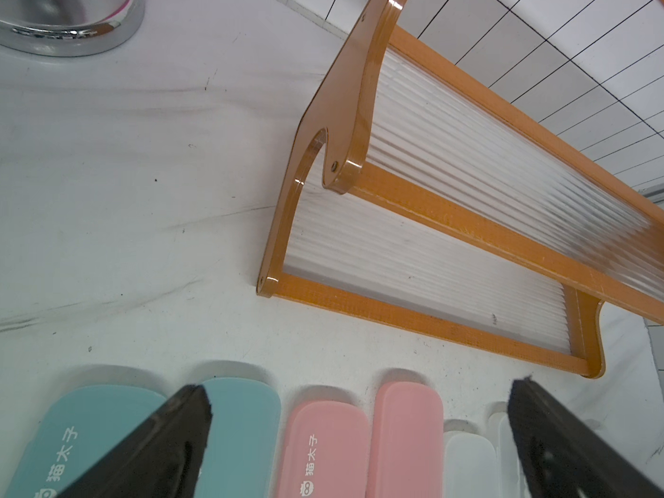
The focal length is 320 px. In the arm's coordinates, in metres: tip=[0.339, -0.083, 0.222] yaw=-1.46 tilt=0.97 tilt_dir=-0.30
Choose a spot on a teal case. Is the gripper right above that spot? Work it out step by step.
Teal case: pixel (240, 451)
Going straight down, the gripper lands at: (219, 369)
Error right in the picture ≈ 0.019 m
Error up in the picture ≈ -0.051 m
Picture right, in the arm's axes = (cos(yaw), sin(yaw)) = (cos(-1.46), sin(-1.46)) = (0.111, -0.994)
Picture up, in the arm's axes = (-sin(yaw), cos(yaw)) = (0.994, 0.111)
Move = error right × picture right + error up × picture up = 0.019 × (0.111, -0.994) + (-0.051) × (0.994, 0.111) = (-0.049, -0.025) m
Target = tip + move = (0.339, -0.083) + (-0.049, -0.025) = (0.290, -0.108) m
Distance to move = √((-0.049)² + (-0.025)²) = 0.055 m
Lined up (within 0.02 m)? 0.055 ≥ 0.02, so no
